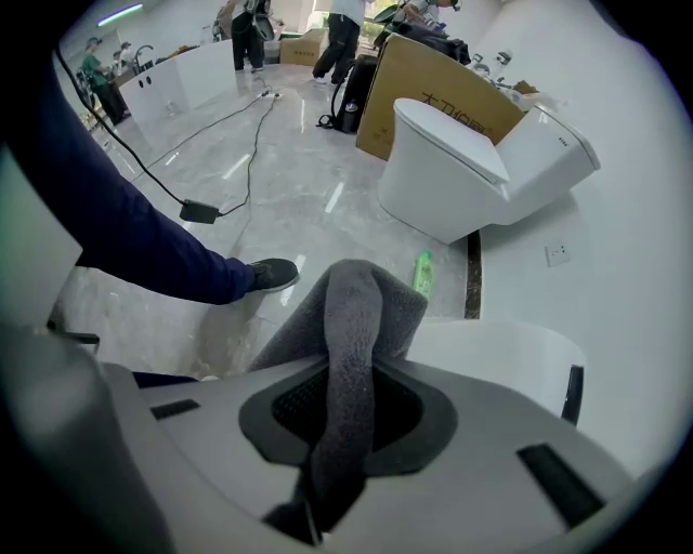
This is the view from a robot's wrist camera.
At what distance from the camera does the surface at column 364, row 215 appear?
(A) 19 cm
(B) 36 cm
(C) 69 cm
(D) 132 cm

(C)

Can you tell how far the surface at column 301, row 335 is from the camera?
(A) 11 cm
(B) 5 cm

(A)

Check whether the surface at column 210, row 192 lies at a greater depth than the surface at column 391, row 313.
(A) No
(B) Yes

(B)

